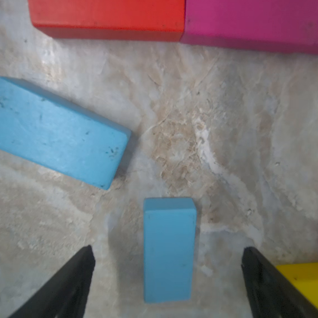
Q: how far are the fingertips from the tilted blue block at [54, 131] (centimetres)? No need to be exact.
Distance is 8 centimetres.
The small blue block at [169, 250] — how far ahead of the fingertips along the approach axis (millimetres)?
Approximately 9 millimetres.
